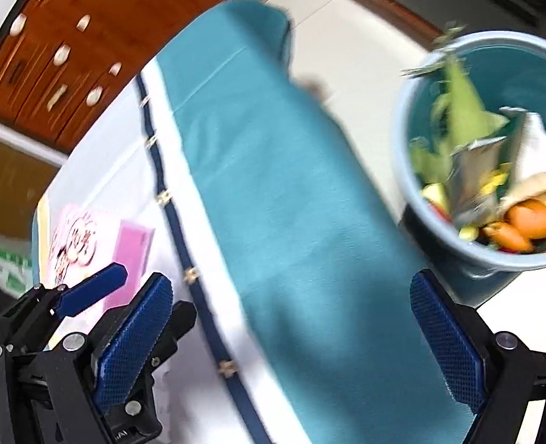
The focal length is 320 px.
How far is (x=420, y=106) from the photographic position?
28.2 cm

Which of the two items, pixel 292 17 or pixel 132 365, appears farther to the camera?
pixel 292 17

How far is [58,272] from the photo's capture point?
0.339m

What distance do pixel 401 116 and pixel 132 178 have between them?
314 mm

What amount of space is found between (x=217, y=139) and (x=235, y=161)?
38 mm

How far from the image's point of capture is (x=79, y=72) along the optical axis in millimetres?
961

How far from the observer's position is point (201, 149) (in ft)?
1.033

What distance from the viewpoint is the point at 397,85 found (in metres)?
0.746

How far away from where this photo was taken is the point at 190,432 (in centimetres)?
24.8

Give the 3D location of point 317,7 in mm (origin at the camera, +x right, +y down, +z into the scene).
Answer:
(153, -759, 948)

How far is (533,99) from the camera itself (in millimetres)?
246

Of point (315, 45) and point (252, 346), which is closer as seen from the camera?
point (252, 346)

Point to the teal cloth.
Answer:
[295,218]

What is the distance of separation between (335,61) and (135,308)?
0.949m

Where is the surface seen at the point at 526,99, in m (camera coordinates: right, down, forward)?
(0.281, -0.129, 0.255)

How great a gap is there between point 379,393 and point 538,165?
252 mm

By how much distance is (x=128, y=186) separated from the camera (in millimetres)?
372

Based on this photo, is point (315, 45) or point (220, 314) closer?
point (220, 314)
